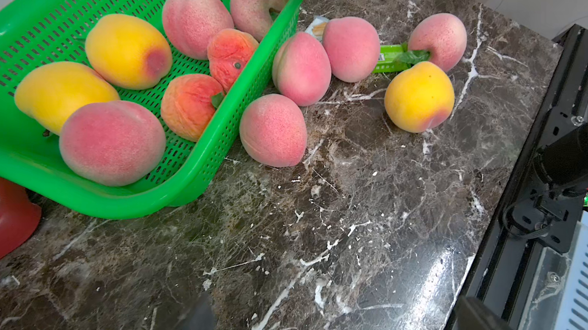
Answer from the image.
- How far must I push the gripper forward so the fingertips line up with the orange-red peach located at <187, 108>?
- 0.20 meters
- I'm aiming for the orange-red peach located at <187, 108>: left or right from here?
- left
